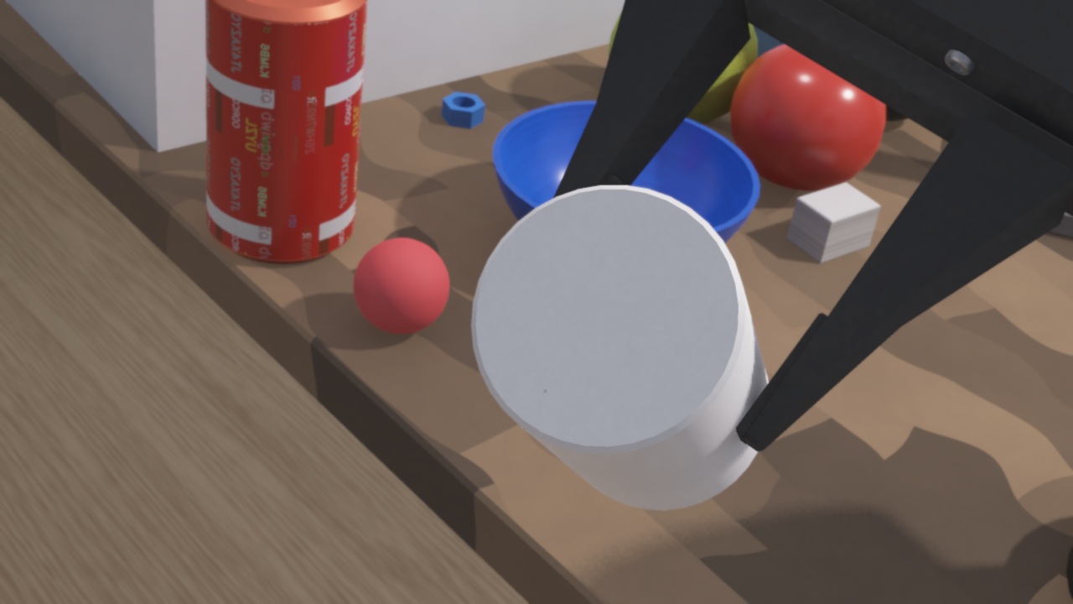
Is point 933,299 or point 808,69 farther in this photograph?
point 808,69

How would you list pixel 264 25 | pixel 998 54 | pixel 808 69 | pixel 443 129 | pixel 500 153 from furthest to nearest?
1. pixel 443 129
2. pixel 808 69
3. pixel 500 153
4. pixel 264 25
5. pixel 998 54

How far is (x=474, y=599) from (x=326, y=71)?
1.02 meters

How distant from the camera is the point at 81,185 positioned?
82.43 inches

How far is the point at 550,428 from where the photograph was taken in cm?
22.4

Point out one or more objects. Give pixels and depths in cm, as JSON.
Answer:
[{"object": "cylinder", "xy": [622, 344], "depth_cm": 22.5}, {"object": "block", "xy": [833, 222], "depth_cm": 70.5}]

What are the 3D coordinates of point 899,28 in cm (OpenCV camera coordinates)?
(6.1, -4.6, 25.2)

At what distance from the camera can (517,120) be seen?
2.332ft

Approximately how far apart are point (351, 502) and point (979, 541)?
3.750 ft

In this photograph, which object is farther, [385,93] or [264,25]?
[385,93]

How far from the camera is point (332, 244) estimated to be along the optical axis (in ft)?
2.19

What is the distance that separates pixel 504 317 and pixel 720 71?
0.259ft

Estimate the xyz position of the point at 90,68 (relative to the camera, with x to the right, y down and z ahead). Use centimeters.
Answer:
(-22.7, -11.9, 76.8)

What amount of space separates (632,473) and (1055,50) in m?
0.10

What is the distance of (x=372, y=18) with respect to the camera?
2.518 ft

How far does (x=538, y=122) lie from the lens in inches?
28.41

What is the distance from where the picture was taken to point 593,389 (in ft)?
0.74

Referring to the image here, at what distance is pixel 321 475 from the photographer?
1675mm
